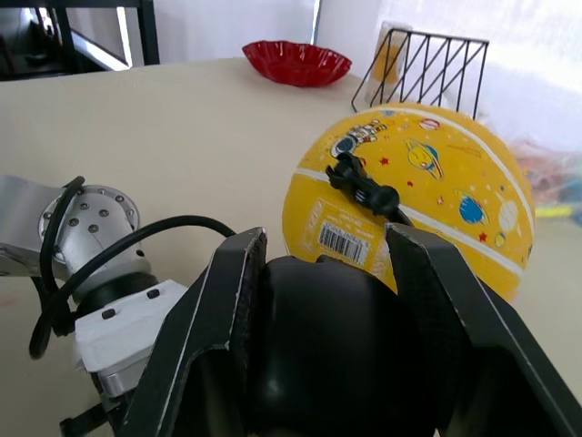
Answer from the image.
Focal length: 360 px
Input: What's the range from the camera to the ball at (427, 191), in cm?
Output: The depth is 19.0 cm.
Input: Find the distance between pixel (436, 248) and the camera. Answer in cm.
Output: Maybe 7.4 cm.
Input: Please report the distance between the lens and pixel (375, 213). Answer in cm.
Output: Pixel (375, 213) sits about 16.9 cm away.
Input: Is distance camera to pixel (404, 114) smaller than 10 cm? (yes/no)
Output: No.
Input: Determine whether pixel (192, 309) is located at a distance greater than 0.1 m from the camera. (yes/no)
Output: No.
